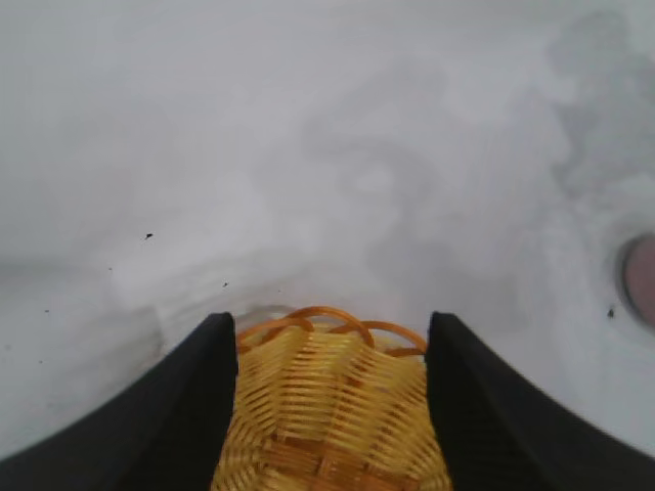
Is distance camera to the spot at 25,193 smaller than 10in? Yes.
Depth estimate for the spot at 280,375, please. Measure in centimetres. Roughly 21.2cm from the viewpoint.
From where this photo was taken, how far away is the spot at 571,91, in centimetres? It's 33.6cm away.
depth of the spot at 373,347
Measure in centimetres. Around 22.5cm.
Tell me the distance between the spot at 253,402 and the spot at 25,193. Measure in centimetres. Close to 12.6cm.
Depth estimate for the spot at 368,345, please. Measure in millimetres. It's about 223mm away.
